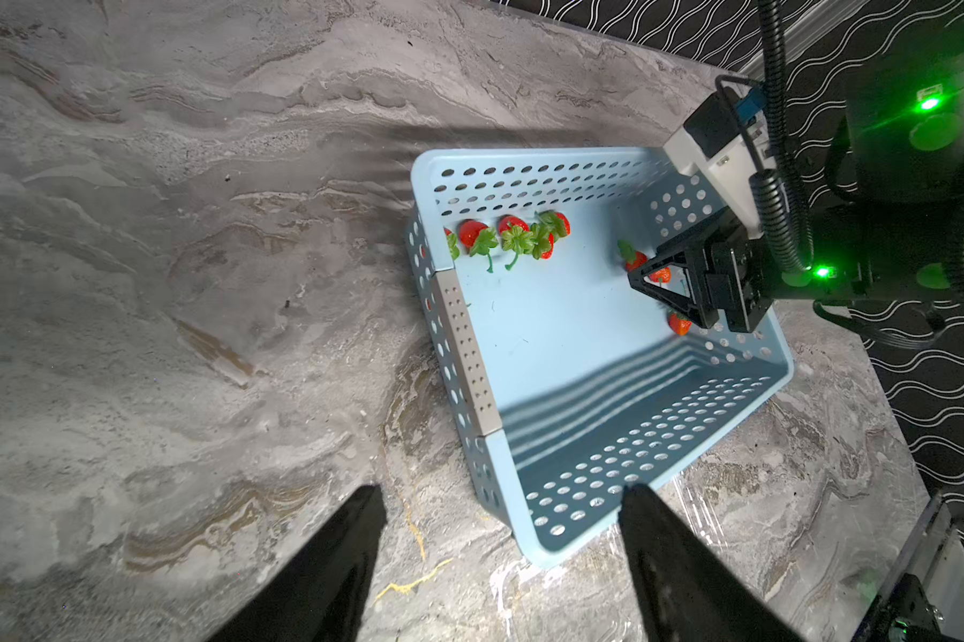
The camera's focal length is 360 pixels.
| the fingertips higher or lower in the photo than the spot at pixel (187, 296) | Lower |
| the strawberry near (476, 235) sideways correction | Left 23 mm |
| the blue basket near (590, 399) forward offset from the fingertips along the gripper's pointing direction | 178 mm |
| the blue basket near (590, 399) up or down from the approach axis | Down |
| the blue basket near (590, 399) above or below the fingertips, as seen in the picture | Above |
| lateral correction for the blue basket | Right |
